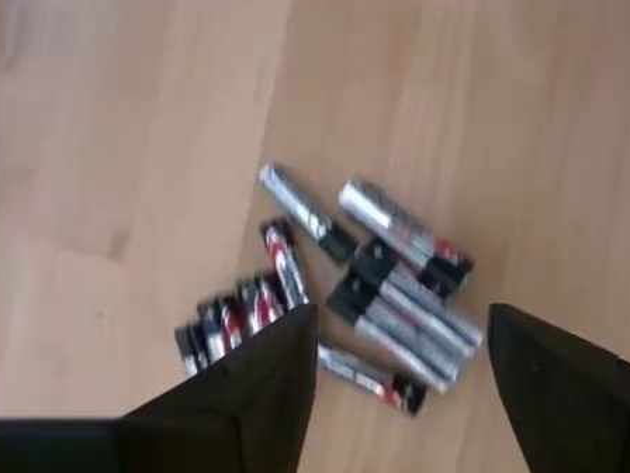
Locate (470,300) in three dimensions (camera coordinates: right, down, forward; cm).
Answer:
(5.2, 2.1, 14.7)

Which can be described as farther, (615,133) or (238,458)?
(615,133)

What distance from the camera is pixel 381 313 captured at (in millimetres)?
145

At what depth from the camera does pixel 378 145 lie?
156 millimetres

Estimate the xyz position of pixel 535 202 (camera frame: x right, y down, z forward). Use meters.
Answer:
(0.072, -0.011, 0.142)

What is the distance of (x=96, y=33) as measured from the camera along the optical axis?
0.188 metres

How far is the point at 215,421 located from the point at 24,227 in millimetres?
176

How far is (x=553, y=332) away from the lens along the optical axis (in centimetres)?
8.3

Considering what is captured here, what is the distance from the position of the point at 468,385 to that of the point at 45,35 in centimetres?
20.9

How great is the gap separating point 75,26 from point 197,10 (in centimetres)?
5.2

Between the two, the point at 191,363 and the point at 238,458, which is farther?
the point at 191,363

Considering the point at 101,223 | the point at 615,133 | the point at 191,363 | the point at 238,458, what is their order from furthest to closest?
the point at 101,223 > the point at 191,363 > the point at 615,133 > the point at 238,458

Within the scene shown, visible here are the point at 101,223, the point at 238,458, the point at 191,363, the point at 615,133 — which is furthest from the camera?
the point at 101,223

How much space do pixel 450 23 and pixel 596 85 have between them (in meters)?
0.052

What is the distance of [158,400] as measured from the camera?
2.58 inches

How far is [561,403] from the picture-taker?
71 millimetres

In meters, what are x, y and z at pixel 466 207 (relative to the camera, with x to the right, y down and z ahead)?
(0.051, -0.010, 0.148)

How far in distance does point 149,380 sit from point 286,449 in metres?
0.119

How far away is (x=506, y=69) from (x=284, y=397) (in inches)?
4.96

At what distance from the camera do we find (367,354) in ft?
0.515

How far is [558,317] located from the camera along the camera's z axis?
0.457 ft

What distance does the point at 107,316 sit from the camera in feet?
0.611
